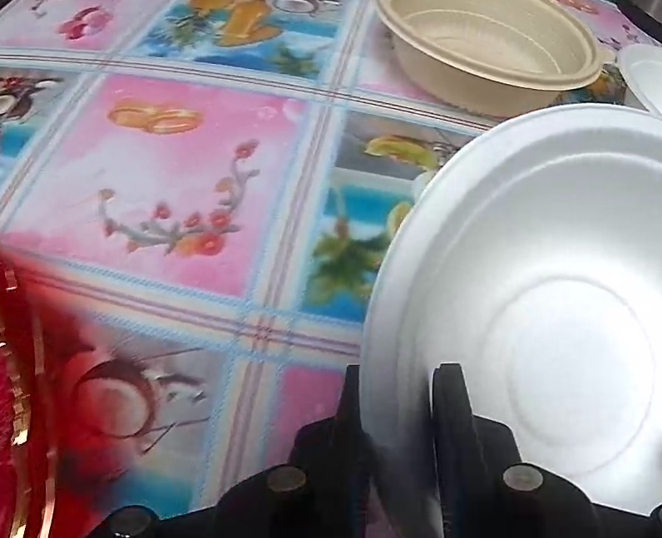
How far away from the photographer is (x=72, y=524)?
0.143m

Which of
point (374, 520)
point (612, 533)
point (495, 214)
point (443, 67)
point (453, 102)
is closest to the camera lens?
point (612, 533)

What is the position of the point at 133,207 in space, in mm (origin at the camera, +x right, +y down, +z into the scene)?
(-91, -27, 222)

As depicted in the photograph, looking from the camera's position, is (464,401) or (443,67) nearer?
(464,401)

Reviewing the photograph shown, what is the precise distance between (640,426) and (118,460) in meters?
0.173

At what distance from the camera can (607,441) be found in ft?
0.442

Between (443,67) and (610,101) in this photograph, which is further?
(610,101)

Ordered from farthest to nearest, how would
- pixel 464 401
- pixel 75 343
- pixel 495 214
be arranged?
pixel 75 343, pixel 495 214, pixel 464 401

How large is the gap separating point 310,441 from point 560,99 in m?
0.302

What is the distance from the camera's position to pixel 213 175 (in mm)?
237

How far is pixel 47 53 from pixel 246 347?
256 millimetres

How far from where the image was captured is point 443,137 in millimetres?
269

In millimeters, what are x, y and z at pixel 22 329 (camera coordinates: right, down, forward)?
(-99, 20, 141)

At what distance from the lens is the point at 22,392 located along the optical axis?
0.448 feet

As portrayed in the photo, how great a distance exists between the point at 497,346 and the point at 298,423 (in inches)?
2.99

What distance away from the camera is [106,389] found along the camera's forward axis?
0.173m

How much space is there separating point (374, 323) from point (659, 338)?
0.337 ft

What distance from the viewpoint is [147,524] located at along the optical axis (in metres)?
0.071

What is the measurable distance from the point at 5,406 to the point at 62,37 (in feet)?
0.897

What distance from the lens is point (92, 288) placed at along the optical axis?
196mm

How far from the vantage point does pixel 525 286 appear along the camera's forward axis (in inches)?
5.50

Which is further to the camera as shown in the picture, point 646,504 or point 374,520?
point 374,520

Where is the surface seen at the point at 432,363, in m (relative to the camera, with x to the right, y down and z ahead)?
(0.024, 0.023, 0.122)
